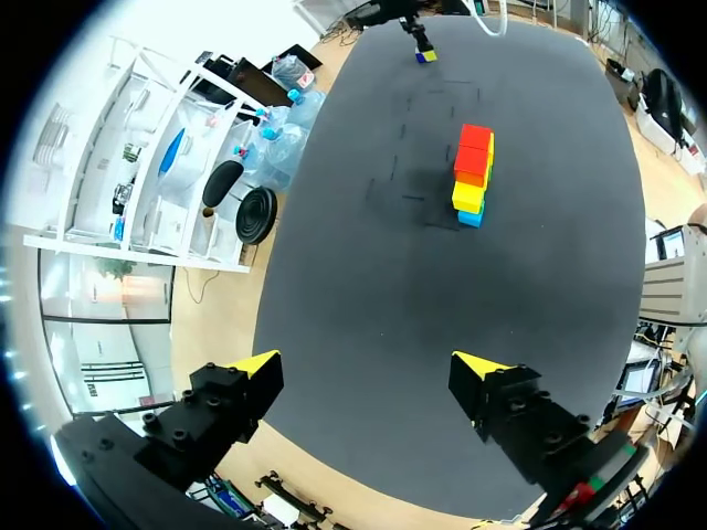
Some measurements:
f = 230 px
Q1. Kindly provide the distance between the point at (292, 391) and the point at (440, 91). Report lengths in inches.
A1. approximately 25.3 in

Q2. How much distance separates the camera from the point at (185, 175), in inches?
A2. approximately 37.7 in

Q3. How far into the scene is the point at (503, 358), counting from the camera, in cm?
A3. approximately 25.6 cm

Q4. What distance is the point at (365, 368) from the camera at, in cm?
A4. approximately 33.9 cm

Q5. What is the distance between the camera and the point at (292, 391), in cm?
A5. approximately 39.3 cm

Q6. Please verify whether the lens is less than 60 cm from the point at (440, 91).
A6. yes

